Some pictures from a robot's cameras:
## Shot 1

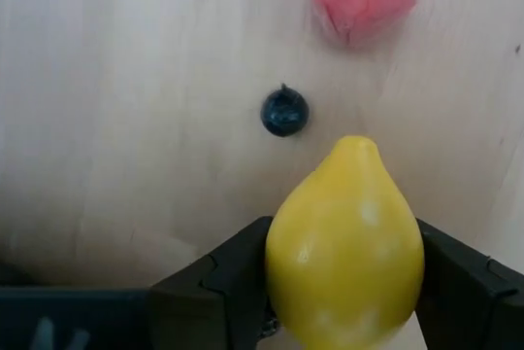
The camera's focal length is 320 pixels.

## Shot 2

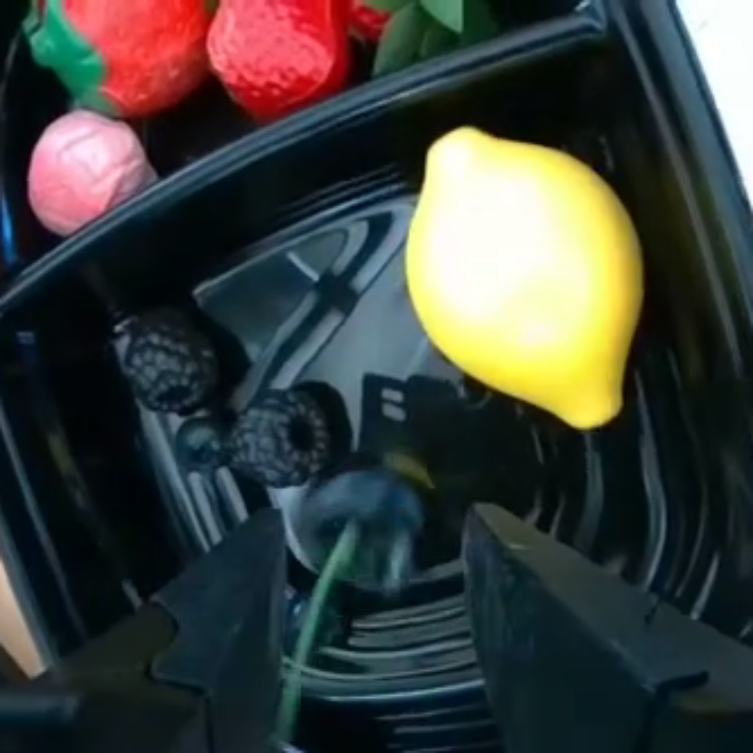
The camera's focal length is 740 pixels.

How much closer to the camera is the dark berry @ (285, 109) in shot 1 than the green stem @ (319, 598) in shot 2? 8.3 cm
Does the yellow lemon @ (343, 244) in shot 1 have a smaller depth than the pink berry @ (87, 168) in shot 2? yep
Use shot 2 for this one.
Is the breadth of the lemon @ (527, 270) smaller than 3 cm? nope
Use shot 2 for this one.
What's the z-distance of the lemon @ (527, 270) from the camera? 13.7 cm
